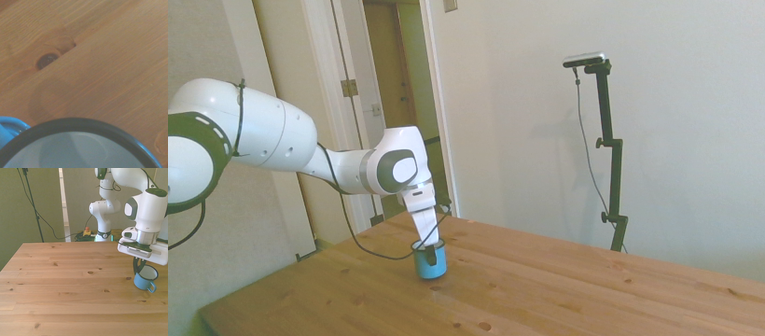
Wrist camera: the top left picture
Q1. i need the depth for the dark knot at pixel column 47, row 59
(A) 37 cm
(B) 20 cm
A1. (B)

